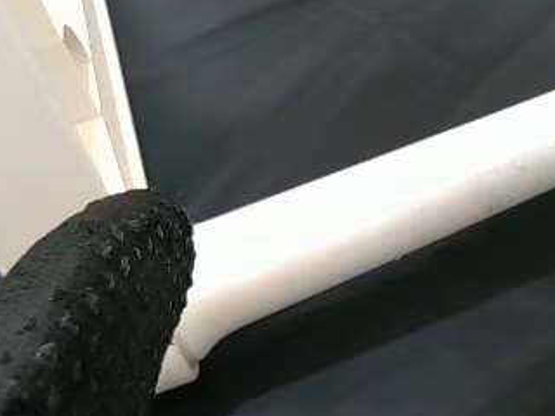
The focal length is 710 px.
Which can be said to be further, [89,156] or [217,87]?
[217,87]

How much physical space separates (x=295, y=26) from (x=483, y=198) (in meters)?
0.210

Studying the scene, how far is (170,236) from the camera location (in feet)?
0.320

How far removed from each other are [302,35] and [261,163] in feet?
0.364

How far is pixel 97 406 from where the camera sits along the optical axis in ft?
0.244

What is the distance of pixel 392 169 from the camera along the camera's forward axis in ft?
0.715

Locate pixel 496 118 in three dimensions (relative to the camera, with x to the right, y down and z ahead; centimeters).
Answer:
(7.2, -2.9, 22.7)

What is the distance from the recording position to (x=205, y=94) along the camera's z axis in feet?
1.168

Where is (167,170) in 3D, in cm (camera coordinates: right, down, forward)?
(-4.7, -1.7, 31.6)

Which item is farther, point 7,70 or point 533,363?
point 533,363

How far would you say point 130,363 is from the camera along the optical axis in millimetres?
82

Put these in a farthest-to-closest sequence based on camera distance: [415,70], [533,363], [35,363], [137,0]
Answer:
[137,0], [415,70], [533,363], [35,363]

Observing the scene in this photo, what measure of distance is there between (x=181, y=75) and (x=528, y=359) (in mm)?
234

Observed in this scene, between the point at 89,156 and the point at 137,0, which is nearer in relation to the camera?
the point at 89,156

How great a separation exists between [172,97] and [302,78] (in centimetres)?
6.5

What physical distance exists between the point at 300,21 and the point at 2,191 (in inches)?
10.23

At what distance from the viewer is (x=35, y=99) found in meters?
0.162

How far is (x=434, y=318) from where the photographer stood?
0.765ft

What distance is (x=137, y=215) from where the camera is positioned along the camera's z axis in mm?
90

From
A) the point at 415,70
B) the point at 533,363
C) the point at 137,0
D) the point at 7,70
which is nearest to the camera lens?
the point at 7,70

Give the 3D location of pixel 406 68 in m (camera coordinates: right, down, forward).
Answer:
(0.064, -0.069, 0.342)

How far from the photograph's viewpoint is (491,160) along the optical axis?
8.51 inches

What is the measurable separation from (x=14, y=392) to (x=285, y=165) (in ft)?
0.801
